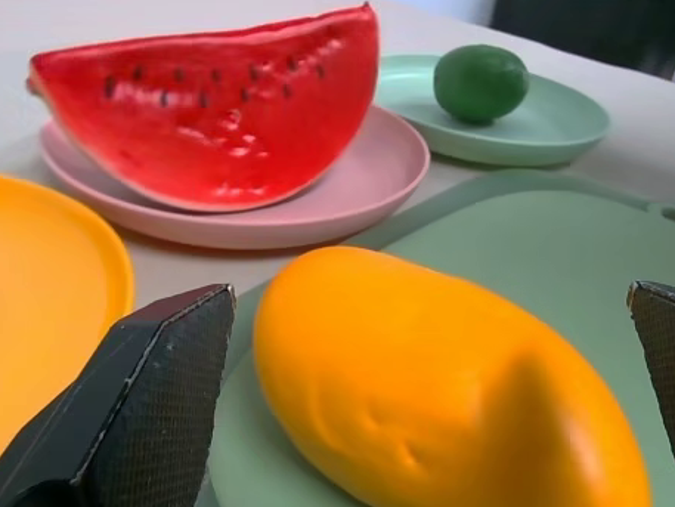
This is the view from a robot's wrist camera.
* **the spot at <467, 368> depth (from camera):** 12.0 cm.
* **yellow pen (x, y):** No yellow pen in this image.
* **camera-to-spot at <70, 263> distance:** 22.3 cm.
* **range to the lime:** 38.1 cm.
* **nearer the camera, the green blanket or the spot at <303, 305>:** No green blanket in this image.
